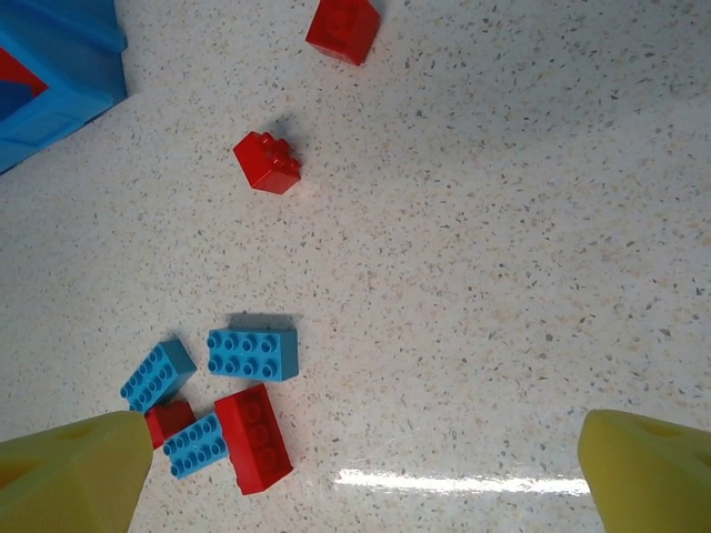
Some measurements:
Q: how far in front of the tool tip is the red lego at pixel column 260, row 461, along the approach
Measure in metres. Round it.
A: about 0.13 metres
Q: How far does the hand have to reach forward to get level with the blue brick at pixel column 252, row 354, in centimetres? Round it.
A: about 17 centimetres
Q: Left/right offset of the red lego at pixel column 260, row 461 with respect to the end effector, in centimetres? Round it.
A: left: 6 centimetres
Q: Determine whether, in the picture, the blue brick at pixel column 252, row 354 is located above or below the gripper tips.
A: above
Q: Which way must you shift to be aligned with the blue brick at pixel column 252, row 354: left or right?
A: left
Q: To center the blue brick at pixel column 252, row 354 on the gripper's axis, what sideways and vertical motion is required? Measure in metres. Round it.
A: left: 0.07 metres and down: 0.11 metres
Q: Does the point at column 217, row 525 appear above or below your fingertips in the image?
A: below
